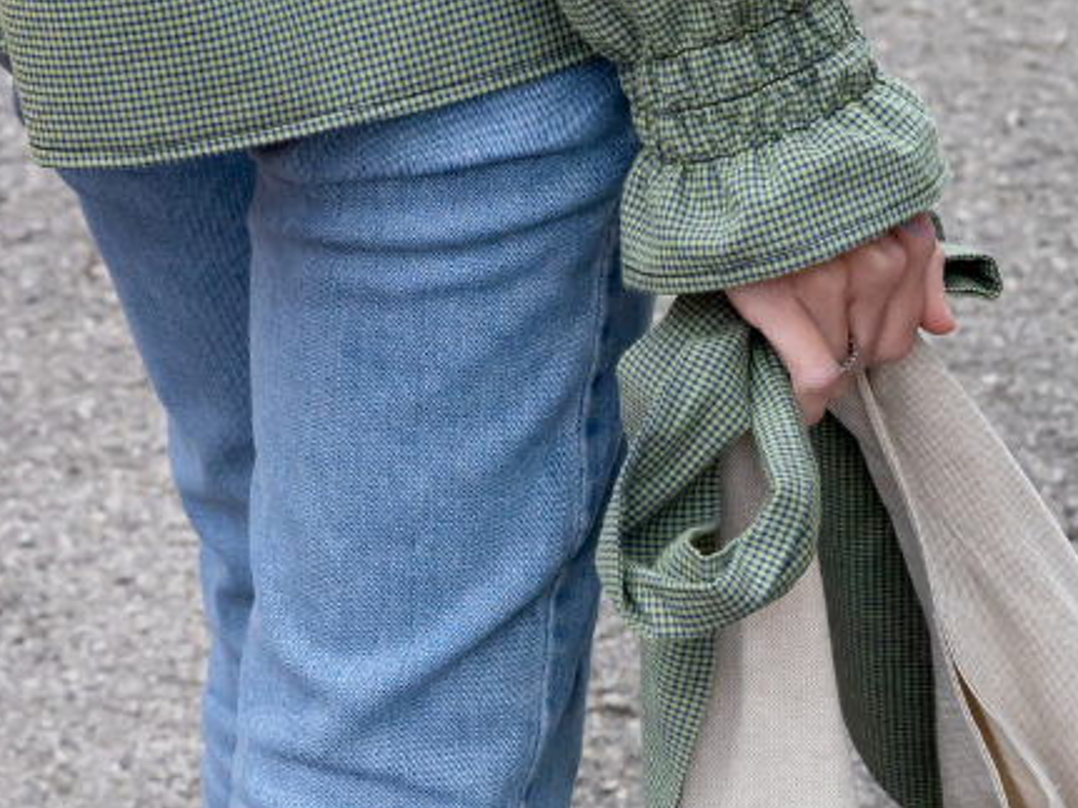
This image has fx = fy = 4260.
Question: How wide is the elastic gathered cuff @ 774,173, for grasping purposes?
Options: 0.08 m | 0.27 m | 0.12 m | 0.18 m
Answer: 0.12 m

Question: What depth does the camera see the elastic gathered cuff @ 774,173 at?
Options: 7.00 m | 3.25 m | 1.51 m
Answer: 1.51 m

